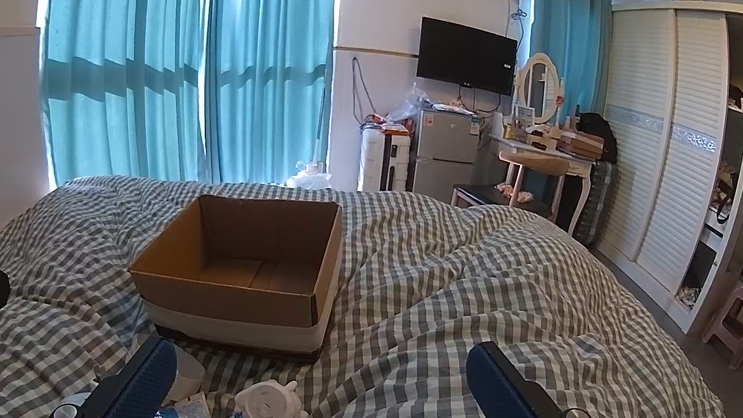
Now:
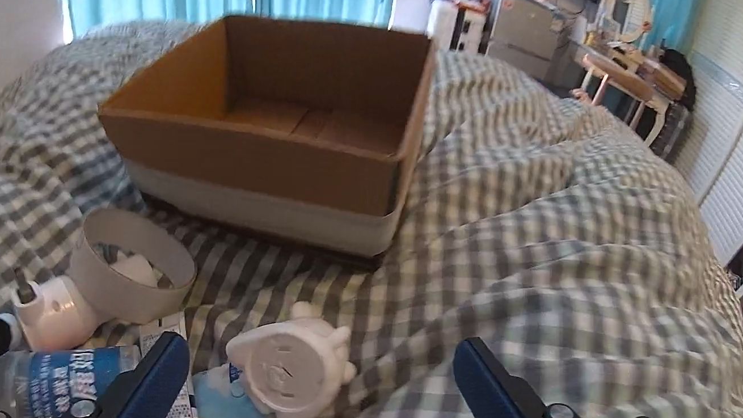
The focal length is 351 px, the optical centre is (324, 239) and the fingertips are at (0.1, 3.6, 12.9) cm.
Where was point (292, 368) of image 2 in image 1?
[269, 403]
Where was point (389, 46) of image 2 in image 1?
[311, 213]
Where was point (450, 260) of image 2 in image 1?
[359, 348]
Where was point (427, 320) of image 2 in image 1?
[345, 380]
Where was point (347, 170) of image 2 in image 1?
[287, 304]
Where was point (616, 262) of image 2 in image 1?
[467, 327]
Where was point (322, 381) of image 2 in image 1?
[285, 407]
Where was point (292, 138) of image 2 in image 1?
[252, 287]
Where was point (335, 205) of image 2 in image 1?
[283, 324]
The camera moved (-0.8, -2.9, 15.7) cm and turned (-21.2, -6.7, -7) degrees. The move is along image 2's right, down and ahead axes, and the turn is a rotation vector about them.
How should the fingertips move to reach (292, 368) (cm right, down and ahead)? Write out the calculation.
Match in image 1: (269, 403)
Lens distortion: too large to triangulate
Depth ≈ 14.0 cm
Right of the camera ≈ -1.3 cm
Down from the camera ≈ 5.4 cm
From the fingertips = (right, down, depth) - fingertips = (-1.3, 5.4, 14.0) - (0.1, 3.6, 12.9) = (-1.4, 1.8, 1.1) cm
Between the fingers? no
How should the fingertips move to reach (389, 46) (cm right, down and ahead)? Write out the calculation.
Match in image 1: (311, 213)
Lens distortion: too large to triangulate
Depth ≈ 28.0 cm
Right of the camera ≈ 6.0 cm
Down from the camera ≈ -17.5 cm
From the fingertips = (right, down, depth) - fingertips = (6.0, -17.5, 28.0) - (0.1, 3.6, 12.9) = (5.9, -21.1, 15.1) cm
Between the fingers? no
